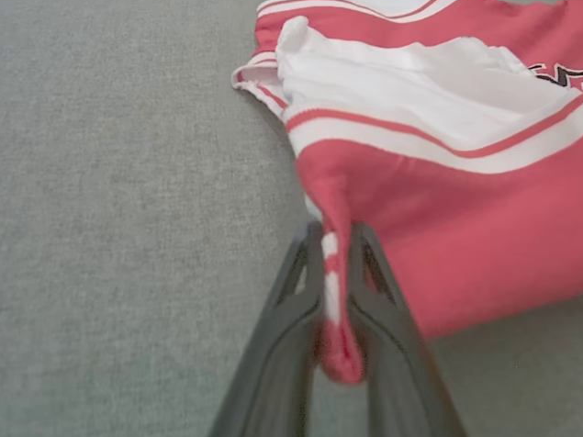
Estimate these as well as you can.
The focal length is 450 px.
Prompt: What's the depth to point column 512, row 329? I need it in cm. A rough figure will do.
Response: Depth: 14 centimeters.

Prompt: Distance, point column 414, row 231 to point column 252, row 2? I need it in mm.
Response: Roughly 232 millimeters.

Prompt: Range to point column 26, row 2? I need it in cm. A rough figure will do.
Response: Looks like 29 centimeters.

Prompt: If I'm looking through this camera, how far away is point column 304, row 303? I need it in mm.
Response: Its depth is about 79 millimeters.

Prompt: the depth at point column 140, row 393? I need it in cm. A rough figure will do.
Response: Somewhere near 12 centimeters.

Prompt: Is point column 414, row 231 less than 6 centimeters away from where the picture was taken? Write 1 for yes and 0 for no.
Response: 0

